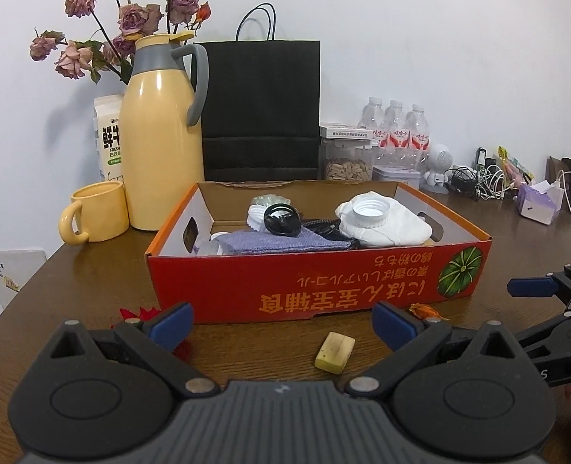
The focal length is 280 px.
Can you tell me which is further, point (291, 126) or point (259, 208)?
point (291, 126)

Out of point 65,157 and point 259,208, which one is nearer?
point 259,208

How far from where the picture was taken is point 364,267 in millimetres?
218

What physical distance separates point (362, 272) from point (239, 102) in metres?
0.421

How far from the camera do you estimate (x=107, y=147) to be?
416 mm

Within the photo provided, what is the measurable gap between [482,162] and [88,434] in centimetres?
94.9

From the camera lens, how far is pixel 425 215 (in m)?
0.357

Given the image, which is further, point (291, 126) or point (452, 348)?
point (291, 126)

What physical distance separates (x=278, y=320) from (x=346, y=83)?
0.589m

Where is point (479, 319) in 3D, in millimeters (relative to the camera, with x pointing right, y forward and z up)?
(196, 225, -88)

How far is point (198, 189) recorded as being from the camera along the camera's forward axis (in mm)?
394

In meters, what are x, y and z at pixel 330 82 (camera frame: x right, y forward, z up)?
(0.107, 0.596, 0.356)

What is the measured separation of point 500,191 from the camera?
65.4 centimetres

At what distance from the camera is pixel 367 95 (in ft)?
2.030

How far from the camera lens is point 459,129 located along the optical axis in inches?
26.79

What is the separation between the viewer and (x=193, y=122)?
37.0cm

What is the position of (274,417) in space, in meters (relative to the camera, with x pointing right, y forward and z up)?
(-0.002, 0.048, -0.038)

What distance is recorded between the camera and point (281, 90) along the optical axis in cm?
49.1

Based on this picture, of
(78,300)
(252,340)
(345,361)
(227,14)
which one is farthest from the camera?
(227,14)

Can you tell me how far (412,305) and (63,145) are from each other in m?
0.816

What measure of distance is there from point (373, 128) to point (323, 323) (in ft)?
1.705

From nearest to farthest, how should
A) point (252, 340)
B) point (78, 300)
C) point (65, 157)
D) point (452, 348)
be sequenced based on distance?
point (452, 348) → point (252, 340) → point (78, 300) → point (65, 157)

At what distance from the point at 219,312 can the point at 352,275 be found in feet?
0.372
